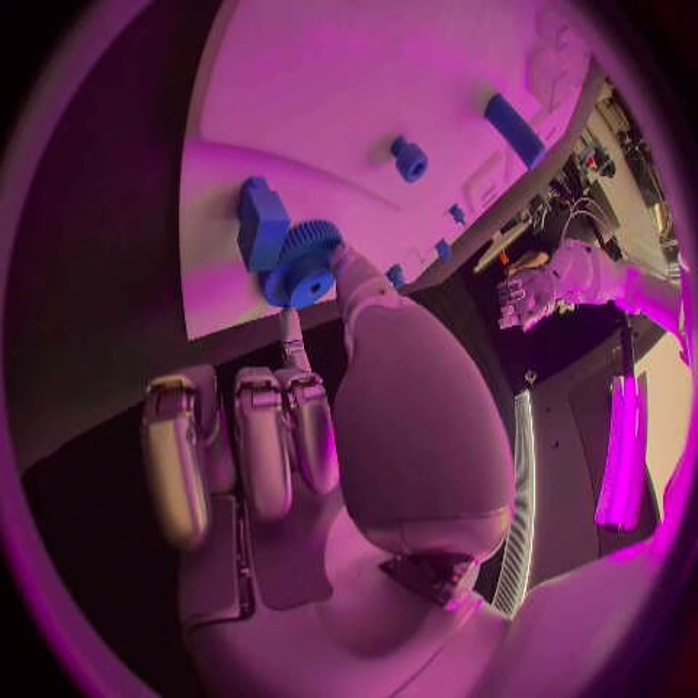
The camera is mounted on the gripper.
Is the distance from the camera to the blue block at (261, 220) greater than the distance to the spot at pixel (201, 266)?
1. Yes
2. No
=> 2
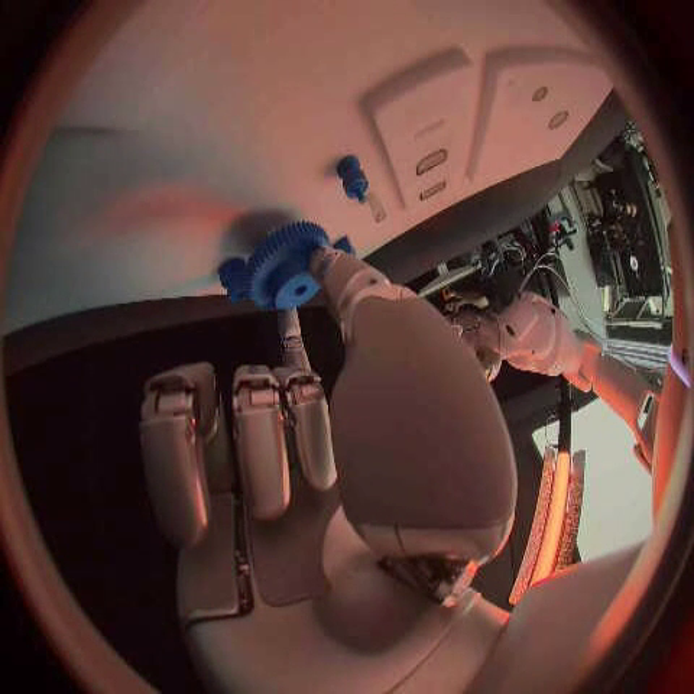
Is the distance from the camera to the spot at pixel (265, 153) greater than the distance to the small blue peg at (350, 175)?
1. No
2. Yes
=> 1
